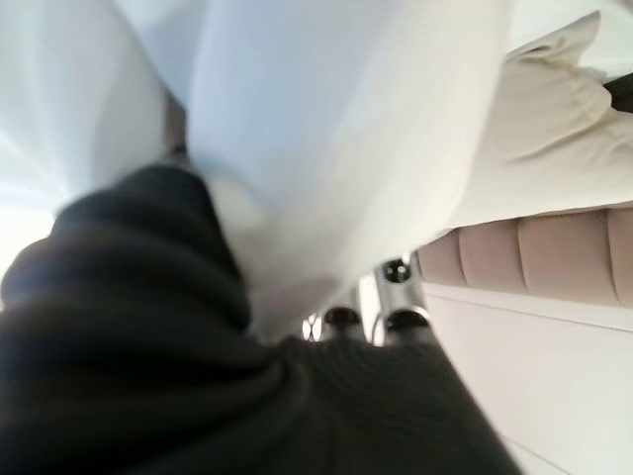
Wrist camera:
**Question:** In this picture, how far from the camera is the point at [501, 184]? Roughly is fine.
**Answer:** 0.55 m

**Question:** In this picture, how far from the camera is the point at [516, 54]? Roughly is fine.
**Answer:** 0.40 m

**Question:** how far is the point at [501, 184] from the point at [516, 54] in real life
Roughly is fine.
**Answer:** 0.23 m

